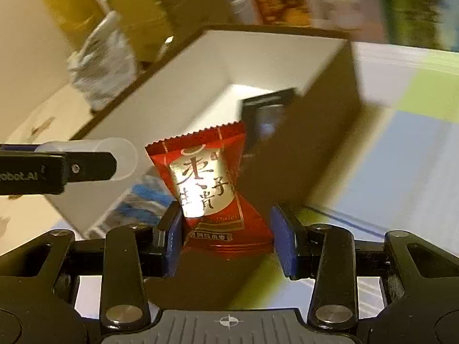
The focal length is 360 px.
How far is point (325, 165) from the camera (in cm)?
38.7
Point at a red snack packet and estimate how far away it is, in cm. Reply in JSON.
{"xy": [198, 166], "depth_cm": 14.2}
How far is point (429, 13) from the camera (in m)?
0.439
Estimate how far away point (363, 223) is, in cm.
32.4
